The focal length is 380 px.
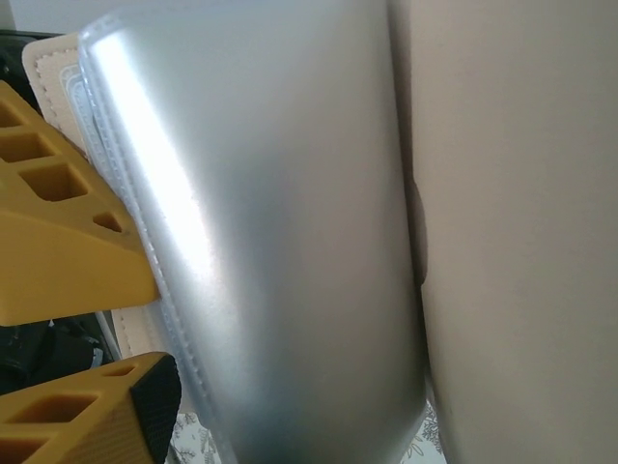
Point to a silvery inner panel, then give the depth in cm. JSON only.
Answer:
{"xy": [280, 242], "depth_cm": 7.2}

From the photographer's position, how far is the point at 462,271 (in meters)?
0.07

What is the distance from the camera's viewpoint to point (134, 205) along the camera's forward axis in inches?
3.02

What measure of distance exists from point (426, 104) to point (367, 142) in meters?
0.01

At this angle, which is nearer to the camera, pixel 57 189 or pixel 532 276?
pixel 532 276

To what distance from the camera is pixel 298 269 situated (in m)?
0.07

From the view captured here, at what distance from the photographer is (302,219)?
72 millimetres

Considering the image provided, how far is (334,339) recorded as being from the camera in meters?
0.08

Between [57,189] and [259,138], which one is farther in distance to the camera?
[57,189]

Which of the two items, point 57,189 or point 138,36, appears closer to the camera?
point 138,36

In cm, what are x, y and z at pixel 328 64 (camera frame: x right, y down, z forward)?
(0.3, -3.0, 6.9)

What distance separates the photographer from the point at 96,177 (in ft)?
0.30

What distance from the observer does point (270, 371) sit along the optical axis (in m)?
0.08

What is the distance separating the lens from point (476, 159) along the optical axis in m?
0.06

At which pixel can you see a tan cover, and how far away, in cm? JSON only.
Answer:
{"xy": [521, 232], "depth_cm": 5.9}

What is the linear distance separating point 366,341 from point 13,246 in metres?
0.08

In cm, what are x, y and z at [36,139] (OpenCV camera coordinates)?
(-6.5, -2.2, 8.9)

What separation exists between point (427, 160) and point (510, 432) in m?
0.05

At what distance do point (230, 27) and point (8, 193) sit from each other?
0.06m
